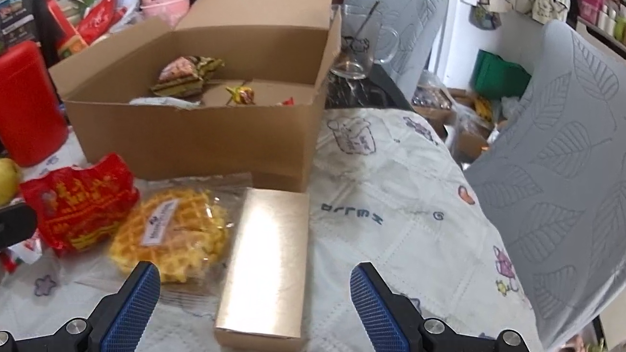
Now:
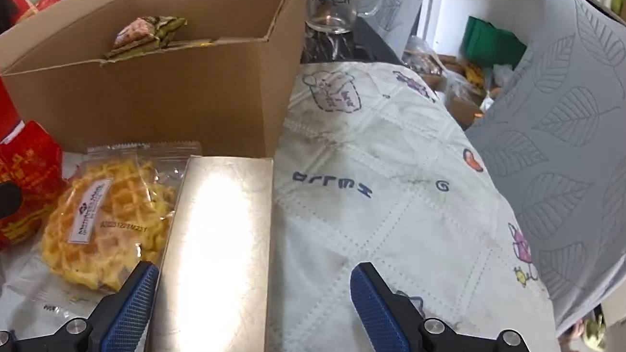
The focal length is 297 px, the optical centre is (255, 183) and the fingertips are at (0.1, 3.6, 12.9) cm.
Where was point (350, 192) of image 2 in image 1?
[366, 220]
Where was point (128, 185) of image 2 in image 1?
[192, 205]
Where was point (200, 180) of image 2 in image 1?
[253, 206]
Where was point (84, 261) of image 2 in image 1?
[155, 258]
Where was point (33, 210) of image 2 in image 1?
[103, 225]
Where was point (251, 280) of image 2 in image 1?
[292, 280]
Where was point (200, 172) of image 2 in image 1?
[254, 200]
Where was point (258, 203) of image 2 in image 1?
[298, 225]
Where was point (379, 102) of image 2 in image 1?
[391, 146]
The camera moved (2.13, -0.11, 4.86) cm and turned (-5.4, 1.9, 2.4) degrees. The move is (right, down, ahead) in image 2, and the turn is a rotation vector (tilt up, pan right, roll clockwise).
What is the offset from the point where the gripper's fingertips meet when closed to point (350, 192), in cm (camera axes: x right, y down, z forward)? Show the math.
Match in image 1: (366, 220)
Lens distortion: small
With the camera's turn undone = (366, 220) rotated by (5.4, -1.9, -2.4) degrees = (355, 187)
Shift in x = 355 - 350 = 5 px, too small to triangulate
Depth by eye ~ 17.0 cm
Right of the camera ~ 5.6 cm
Down from the camera ~ 0.6 cm
Offset = (right, down, depth) - fingertips = (5.6, 0.6, 17.0) - (0.1, 3.6, 12.9) = (5.5, -3.0, 4.1) cm
If I closed now, would that point be between the fingertips? no
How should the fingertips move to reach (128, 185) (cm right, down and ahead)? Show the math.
Match in image 1: (192, 205)
Lens distortion: too large to triangulate
Depth by eye ~ 15.4 cm
Right of the camera ~ -7.1 cm
Down from the camera ~ 0.1 cm
Offset = (right, down, depth) - fingertips = (-7.1, 0.1, 15.4) - (0.1, 3.6, 12.9) = (-7.2, -3.5, 2.5) cm
If I closed now, would that point be between the fingertips? no
